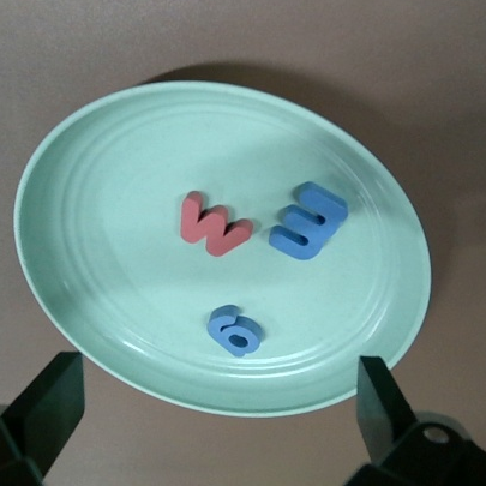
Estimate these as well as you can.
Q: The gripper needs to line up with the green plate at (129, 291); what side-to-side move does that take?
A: My estimate is 6.0 centimeters to the left.
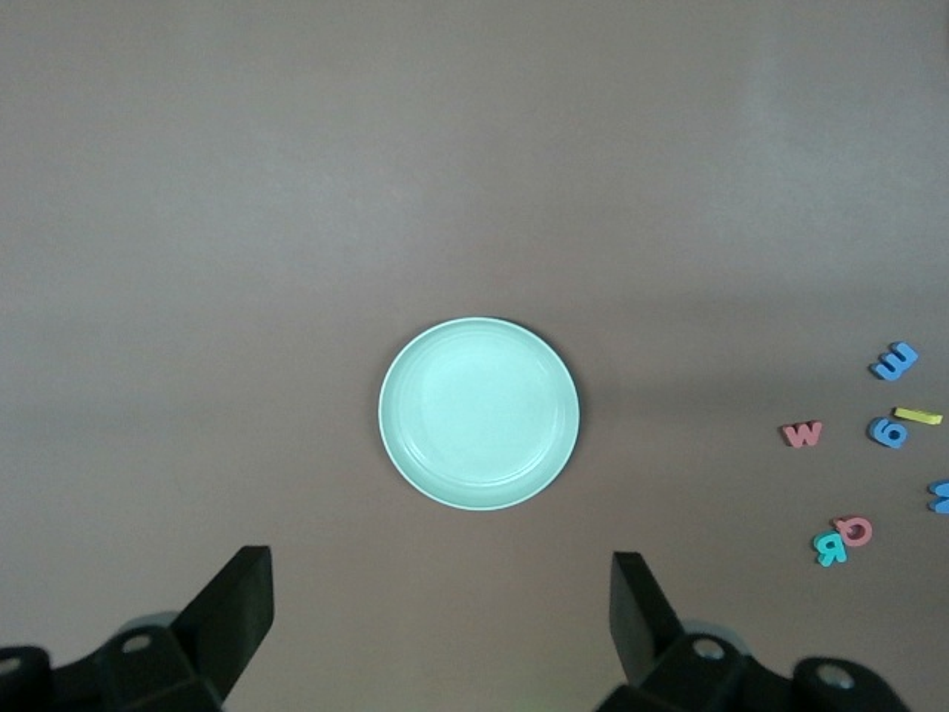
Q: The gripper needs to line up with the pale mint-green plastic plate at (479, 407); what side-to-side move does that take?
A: My estimate is 1.0 centimeters to the right.
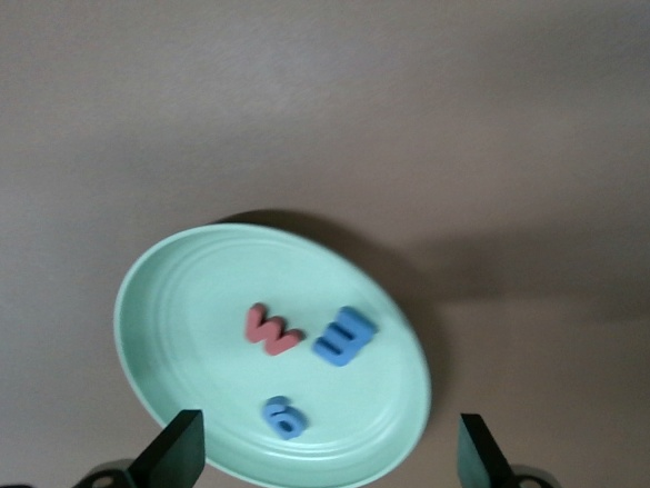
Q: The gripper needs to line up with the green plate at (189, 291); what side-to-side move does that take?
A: My estimate is 9.8 centimeters to the left.
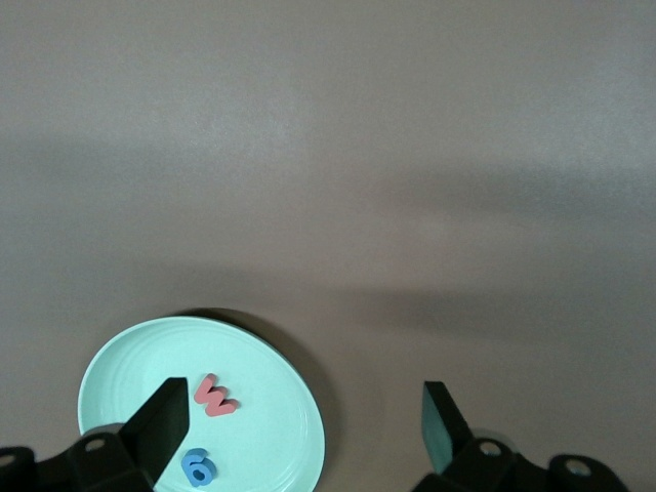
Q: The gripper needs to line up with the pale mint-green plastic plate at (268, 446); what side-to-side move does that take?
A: My estimate is 4.3 centimeters to the left.
